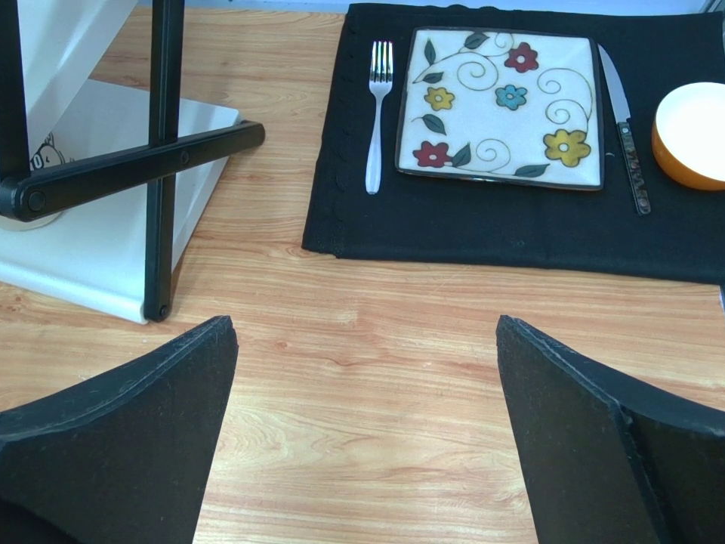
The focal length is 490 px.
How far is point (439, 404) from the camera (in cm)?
42.7
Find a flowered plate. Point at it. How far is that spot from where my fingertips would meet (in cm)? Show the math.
Where the fingertips would meet: pixel (363, 326), depth ≈ 14.9 cm
Flowered plate: pixel (501, 119), depth ≈ 53.1 cm
Ahead = object depth − fingertip depth = 53.1 − 14.9 = 38.2 cm
Right of the fingertips ≈ 14.9 cm
Down from the fingertips ≈ -18.1 cm
Total distance = √(ahead² + right² + down²) = √(38.2² + 14.9² + (-18.1)²) = 44.8 cm
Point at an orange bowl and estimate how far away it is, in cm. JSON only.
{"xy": [720, 140], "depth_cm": 47.3}
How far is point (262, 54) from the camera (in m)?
0.605
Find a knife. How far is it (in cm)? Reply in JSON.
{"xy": [615, 89], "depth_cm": 54.7}
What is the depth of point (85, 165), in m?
0.307
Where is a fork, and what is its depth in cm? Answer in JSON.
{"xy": [381, 66], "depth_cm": 57.0}
